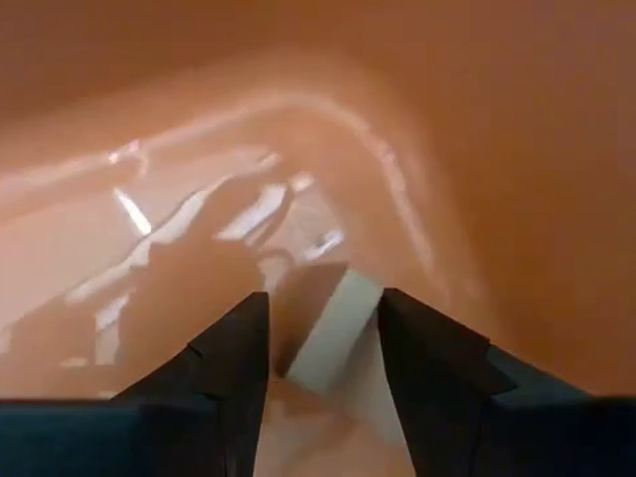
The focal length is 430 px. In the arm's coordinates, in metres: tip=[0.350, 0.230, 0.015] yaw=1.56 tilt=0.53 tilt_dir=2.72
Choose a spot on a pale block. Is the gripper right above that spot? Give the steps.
Pale block: at (329, 331)
Going straight down, the gripper lands at: (321, 317)
Gap right in the image ≈ 0.001 m
Gap up in the image ≈ -0.003 m
Image right, in the arm's axes = (cos(yaw), sin(yaw)) = (cos(1.56), sin(1.56)) = (0.011, 1.000)
Image up, in the arm's axes = (-sin(yaw), cos(yaw)) = (-1.000, 0.011)
Move = gap right × image right + gap up × image up = 0.001 × (0.011, 1.000) + (-0.003) × (-1.000, 0.011) = (0.003, 0.001) m
New position = tip + move = (0.350, 0.230) + (0.003, 0.001) = (0.353, 0.231) m
Length of the move = √(0.003² + 0.001²) = 0.003 m
Lined up (within 0.02 m)? 0.003 < 0.02, so yes
